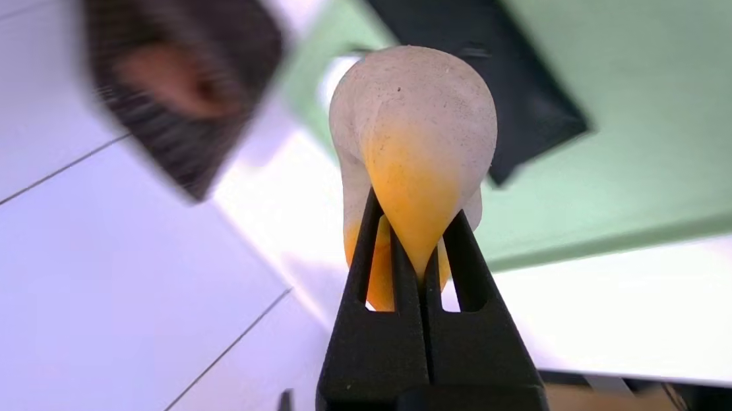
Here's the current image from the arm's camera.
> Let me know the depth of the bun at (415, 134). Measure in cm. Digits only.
9.3
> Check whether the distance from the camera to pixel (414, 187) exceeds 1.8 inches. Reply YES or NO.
YES
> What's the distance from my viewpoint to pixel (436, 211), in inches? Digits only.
3.7
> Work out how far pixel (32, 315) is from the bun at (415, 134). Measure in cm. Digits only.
74.7
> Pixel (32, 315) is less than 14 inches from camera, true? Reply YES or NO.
NO
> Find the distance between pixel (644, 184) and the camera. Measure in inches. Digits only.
10.3
